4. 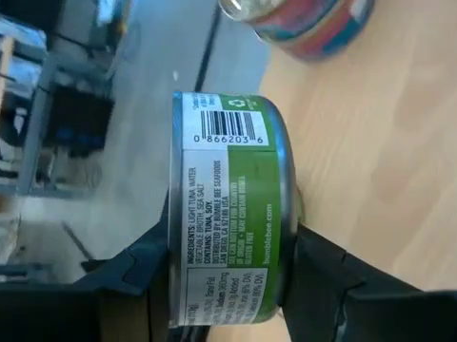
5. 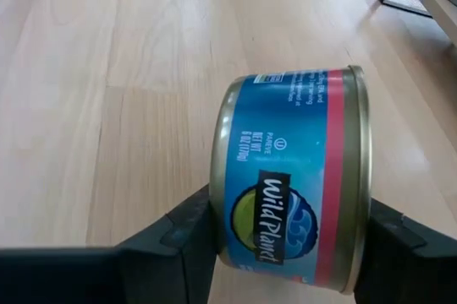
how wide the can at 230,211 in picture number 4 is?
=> Roughly 3.3 cm
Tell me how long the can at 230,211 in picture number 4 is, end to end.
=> Roughly 6.9 cm
